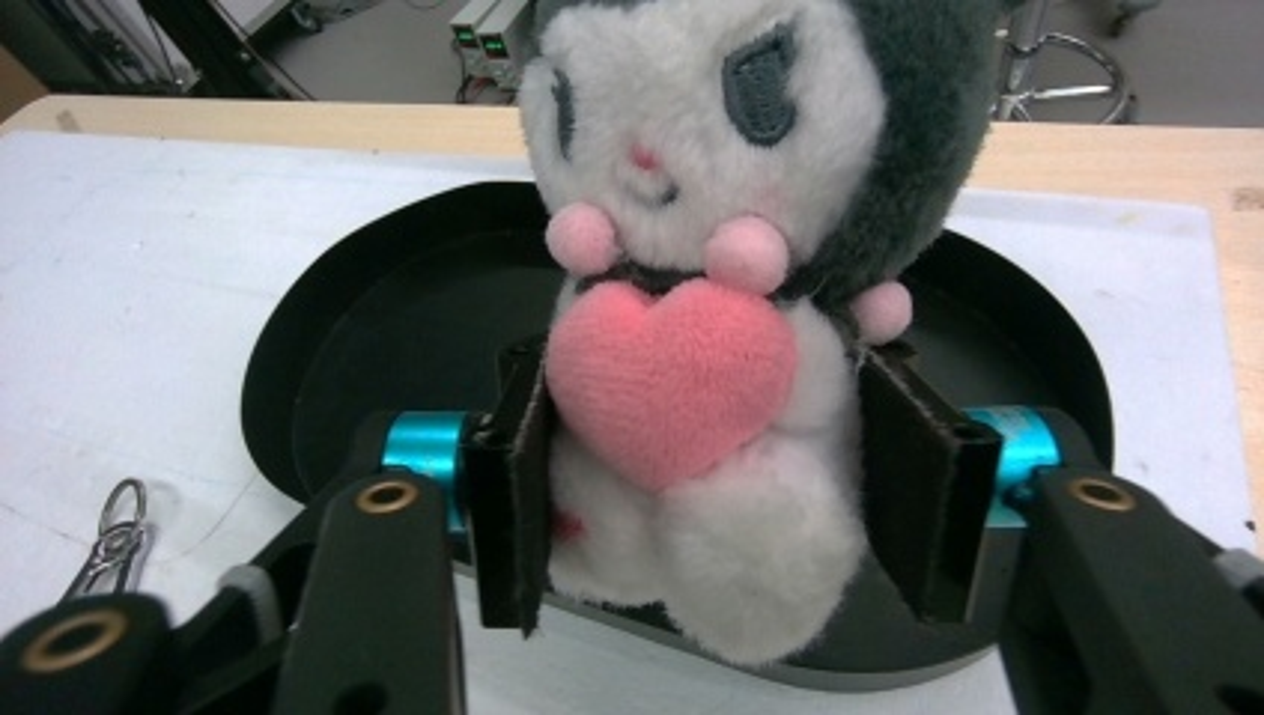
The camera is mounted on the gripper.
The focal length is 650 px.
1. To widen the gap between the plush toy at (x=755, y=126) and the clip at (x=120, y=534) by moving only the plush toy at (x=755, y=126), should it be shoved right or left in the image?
Right
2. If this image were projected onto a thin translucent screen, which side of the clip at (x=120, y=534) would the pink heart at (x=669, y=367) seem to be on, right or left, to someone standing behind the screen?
Left
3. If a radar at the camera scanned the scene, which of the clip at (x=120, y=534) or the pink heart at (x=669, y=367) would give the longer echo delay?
The clip
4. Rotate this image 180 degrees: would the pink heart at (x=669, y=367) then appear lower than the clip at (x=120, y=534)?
Yes
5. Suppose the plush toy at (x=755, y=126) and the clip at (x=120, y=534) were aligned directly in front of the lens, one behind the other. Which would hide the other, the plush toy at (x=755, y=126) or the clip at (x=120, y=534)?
The plush toy
